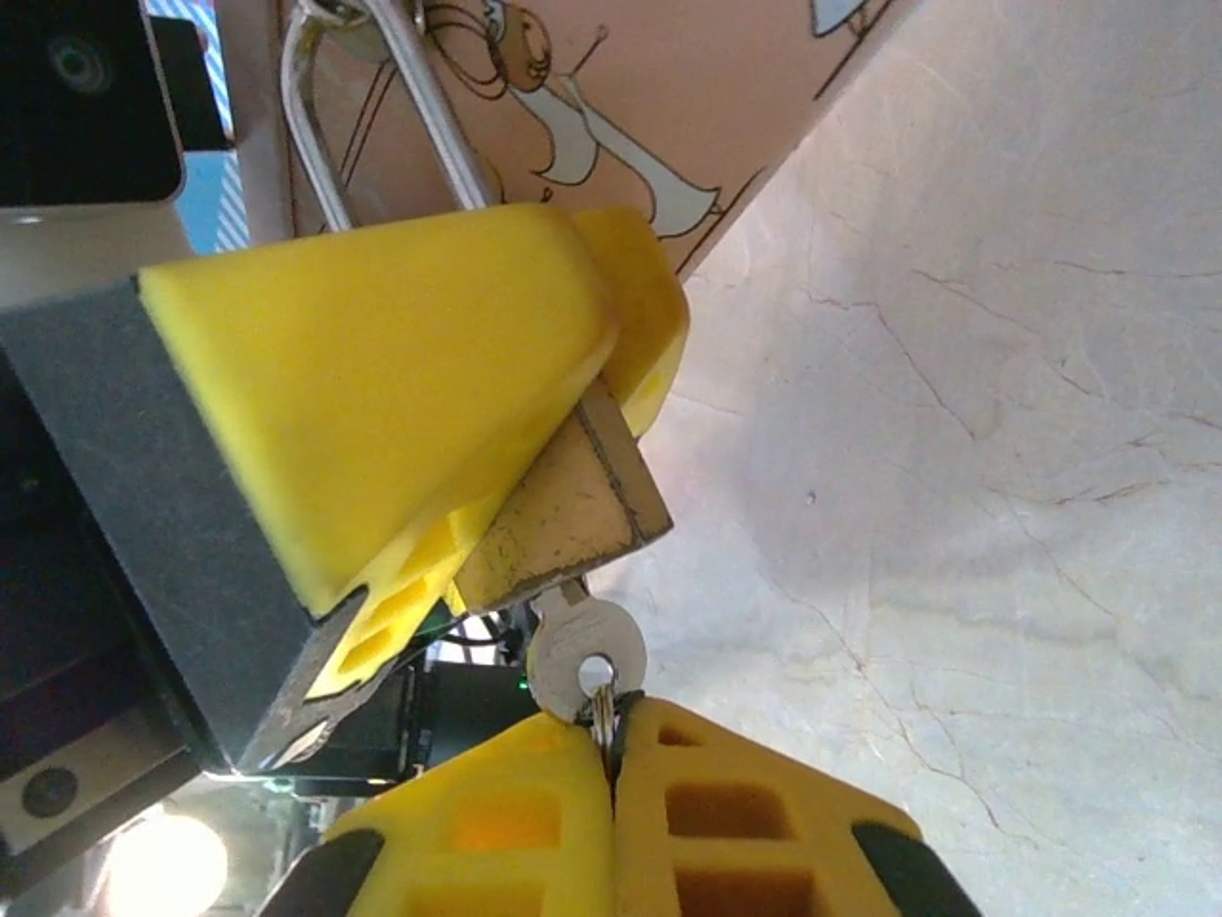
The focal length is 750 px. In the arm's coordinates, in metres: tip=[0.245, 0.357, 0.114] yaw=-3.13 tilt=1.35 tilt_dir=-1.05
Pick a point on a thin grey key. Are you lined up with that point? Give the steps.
Thin grey key: pixel (585, 669)
Where the gripper would land if it went straight down: (614, 744)
Error right in the picture ~ 0.008 m, ignoring height (the point only appears left of the landing spot because of the viewpoint)
Error up in the picture ~ 0.006 m
Picture right, in the arm's axes = (cos(yaw), sin(yaw)) = (cos(-3.13), sin(-3.13)) = (-1.000, -0.012)
Picture up, in the arm's axes = (-sin(yaw), cos(yaw)) = (0.012, -1.000)
Move = error right * picture right + error up * picture up = 0.008 * (-1.000, -0.012) + 0.006 * (0.012, -1.000) = (-0.008, -0.006) m
Goal = tip + move = (0.245, 0.357) + (-0.008, -0.006) = (0.237, 0.351) m
Length of the move = sqrt((-0.008)**2 + (-0.006)**2) = 0.010 m
Lined up (within 0.02 m)? 0.010 < 0.02, so yes
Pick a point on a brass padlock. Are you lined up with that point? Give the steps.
Brass padlock: pixel (569, 511)
Where the gripper would land if it went straight down: (614, 744)
Error right in the picture ~ 0.022 m, ignoring height (the point only appears left of the landing spot because of the viewpoint)
Error up in the picture ~ 0.018 m
Picture right, in the arm's axes = (cos(yaw), sin(yaw)) = (cos(-3.13), sin(-3.13)) = (-1.000, -0.012)
Picture up, in the arm's axes = (-sin(yaw), cos(yaw)) = (0.012, -1.000)
Move = error right * picture right + error up * picture up = 0.022 * (-1.000, -0.012) + 0.018 * (0.012, -1.000) = (-0.022, -0.018) m
Goal = tip + move = (0.245, 0.357) + (-0.022, -0.018) = (0.223, 0.339) m
Length of the move = sqrt((-0.022)**2 + (-0.018)**2) = 0.028 m
Lined up (within 0.02 m)? 0.028 >= 0.02, so no
